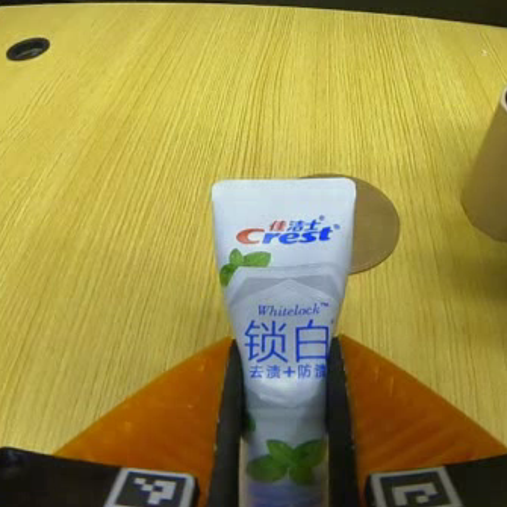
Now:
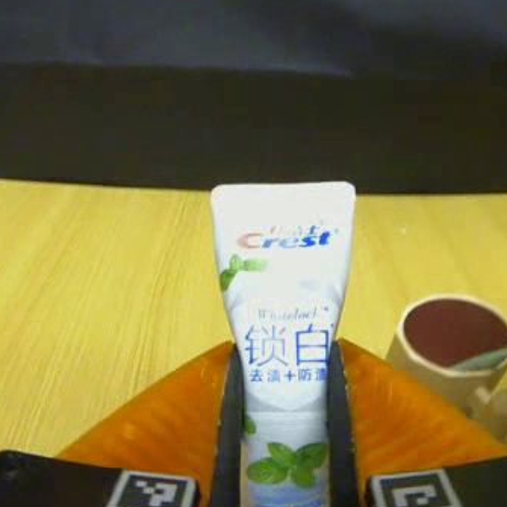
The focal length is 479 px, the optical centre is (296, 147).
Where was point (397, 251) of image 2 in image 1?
[479, 67]
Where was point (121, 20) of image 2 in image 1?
out of view
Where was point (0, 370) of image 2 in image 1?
[109, 153]
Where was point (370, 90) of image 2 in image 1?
out of view
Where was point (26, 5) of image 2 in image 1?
out of view
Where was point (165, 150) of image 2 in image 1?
out of view
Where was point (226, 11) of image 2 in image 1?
out of view
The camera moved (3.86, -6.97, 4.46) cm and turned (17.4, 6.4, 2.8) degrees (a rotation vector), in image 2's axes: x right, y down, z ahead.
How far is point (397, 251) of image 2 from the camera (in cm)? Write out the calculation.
Same point in image 1: (479, 67)
Lens distortion: too large to triangulate
Depth by eye ≈ 46.5 cm
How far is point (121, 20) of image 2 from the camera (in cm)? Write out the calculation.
Same point in image 1: out of view, so can't triangulate
Depth by eye ≈ 48.6 cm
